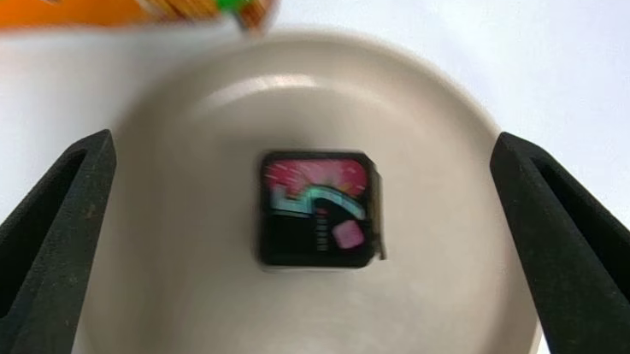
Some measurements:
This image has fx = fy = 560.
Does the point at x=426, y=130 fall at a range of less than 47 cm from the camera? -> Yes
